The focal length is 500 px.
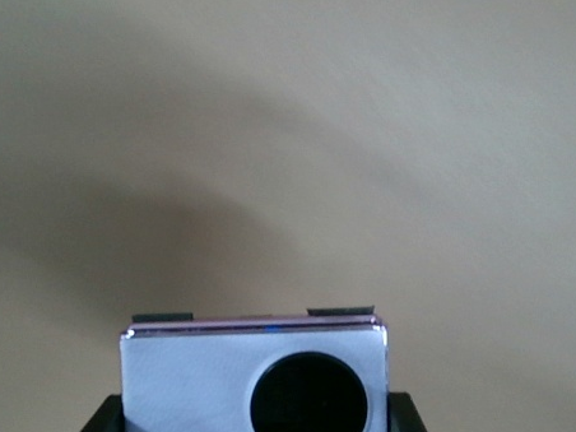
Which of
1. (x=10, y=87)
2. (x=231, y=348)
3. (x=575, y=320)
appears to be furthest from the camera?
(x=575, y=320)

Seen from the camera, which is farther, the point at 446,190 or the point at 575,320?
the point at 575,320

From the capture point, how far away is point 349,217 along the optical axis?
0.930ft

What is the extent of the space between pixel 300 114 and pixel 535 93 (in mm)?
132

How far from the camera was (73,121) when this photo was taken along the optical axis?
0.851 feet

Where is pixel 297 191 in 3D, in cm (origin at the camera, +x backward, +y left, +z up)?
(-27.8, -0.5, 1.3)

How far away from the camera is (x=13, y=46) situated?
0.25 metres

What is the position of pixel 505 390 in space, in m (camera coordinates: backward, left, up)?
(-0.320, -0.143, -0.115)

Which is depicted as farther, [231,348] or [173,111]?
[173,111]

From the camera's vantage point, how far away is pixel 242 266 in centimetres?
28.6

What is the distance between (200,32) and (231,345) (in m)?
0.18

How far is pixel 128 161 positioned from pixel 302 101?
0.10 metres

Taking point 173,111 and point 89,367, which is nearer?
point 173,111

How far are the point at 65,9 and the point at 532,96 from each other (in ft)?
0.82

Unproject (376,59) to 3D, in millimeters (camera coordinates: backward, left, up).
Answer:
(-263, -47, 83)

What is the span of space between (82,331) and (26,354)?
3.7 centimetres

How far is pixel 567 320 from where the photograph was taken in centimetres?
31.0

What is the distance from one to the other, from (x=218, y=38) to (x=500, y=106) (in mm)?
158

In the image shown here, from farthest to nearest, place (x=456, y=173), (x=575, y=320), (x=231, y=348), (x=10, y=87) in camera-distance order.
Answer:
(x=575, y=320)
(x=456, y=173)
(x=10, y=87)
(x=231, y=348)

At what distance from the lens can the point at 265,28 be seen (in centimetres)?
25.5

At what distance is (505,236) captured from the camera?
11.53 inches

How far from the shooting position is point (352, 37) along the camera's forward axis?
0.849ft

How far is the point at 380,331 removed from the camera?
0.442 ft
